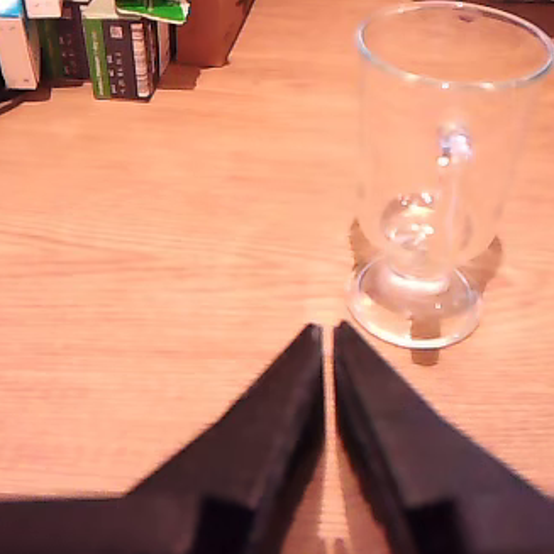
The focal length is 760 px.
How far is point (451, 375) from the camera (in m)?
0.273
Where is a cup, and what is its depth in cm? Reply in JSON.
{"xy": [437, 190], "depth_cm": 23.5}
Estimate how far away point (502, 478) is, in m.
0.082
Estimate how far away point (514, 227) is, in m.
0.345
